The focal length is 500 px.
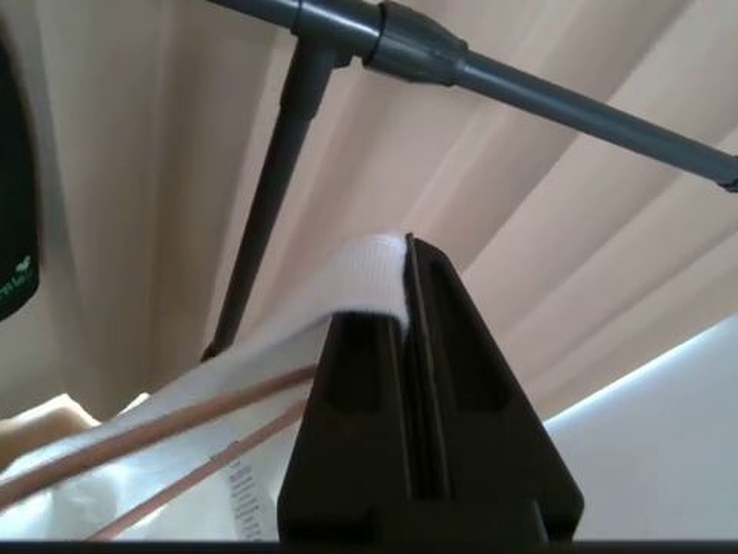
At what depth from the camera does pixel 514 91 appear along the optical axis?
0.269 metres

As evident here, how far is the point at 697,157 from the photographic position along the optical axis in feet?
0.998

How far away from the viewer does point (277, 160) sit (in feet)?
0.980

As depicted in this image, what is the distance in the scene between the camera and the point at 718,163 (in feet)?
1.019

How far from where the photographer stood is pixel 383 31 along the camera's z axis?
238 millimetres

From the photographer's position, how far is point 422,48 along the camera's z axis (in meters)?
0.244

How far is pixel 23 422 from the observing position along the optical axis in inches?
41.41
